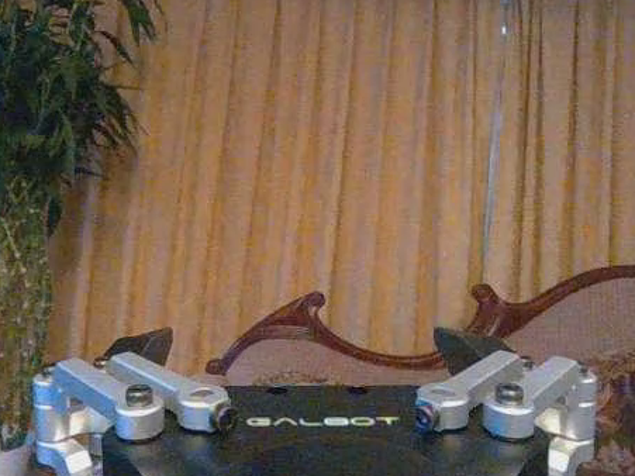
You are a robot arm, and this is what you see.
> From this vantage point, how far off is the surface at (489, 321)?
Roughly 191.7 cm.
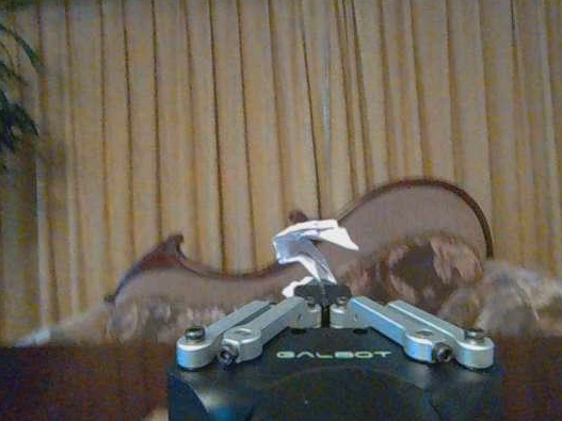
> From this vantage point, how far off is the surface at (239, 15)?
Roughly 237.0 cm.
